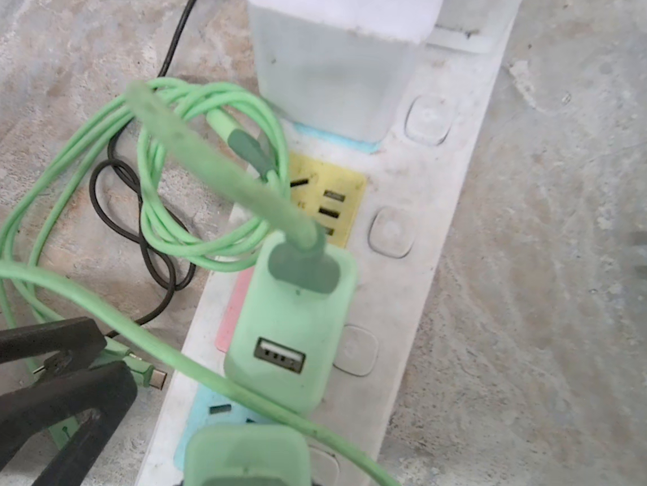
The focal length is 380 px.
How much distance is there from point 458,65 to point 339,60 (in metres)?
0.065

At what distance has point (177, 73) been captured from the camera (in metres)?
0.192

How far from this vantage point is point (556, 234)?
182mm

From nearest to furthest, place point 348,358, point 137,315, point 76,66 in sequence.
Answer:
point 348,358
point 137,315
point 76,66

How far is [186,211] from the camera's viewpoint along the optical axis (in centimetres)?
17.6

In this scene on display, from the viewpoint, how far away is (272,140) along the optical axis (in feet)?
0.463

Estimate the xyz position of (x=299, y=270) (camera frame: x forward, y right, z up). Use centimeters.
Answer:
(9.1, -0.7, -0.7)

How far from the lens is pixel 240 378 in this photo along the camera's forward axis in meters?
0.090

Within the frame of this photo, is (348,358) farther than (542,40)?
No

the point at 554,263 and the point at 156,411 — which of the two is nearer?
the point at 156,411

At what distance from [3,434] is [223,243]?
8.1 cm

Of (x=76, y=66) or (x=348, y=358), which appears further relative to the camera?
(x=76, y=66)

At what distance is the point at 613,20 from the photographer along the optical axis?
20.5 centimetres

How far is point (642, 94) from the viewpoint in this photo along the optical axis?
0.649ft

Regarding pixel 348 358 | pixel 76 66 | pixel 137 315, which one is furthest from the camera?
pixel 76 66

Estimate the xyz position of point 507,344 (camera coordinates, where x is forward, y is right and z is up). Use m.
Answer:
(0.170, 0.073, -0.041)

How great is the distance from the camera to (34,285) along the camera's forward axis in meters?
0.161

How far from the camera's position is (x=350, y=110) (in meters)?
0.137

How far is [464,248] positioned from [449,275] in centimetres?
1.3

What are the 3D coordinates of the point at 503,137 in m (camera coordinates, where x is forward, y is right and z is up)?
(0.191, 0.075, 0.041)

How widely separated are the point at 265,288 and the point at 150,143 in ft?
0.258

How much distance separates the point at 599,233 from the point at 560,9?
0.096 metres

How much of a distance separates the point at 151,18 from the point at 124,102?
49mm
